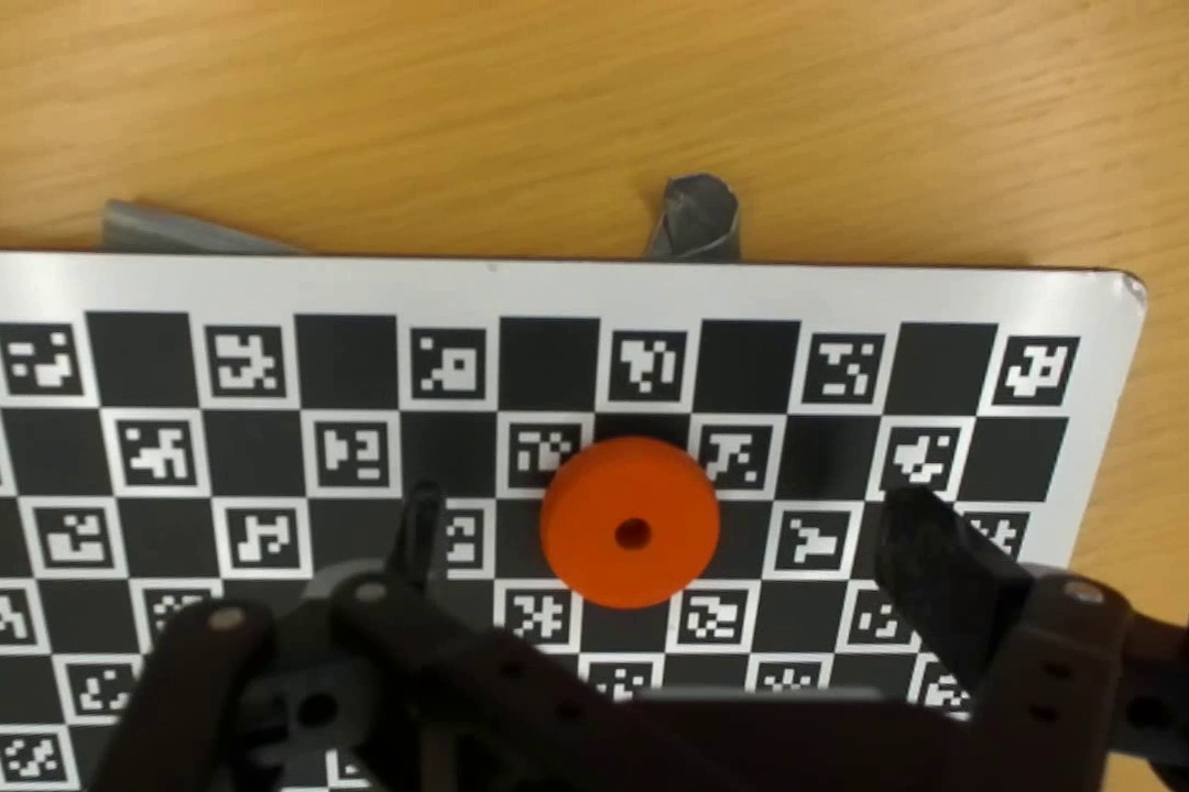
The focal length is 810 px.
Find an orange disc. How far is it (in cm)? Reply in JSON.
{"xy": [629, 518], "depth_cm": 16.3}
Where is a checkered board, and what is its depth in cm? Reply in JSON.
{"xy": [126, 432], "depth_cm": 16.5}
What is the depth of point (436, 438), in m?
0.167
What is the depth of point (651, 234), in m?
0.171
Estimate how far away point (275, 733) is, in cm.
11.1
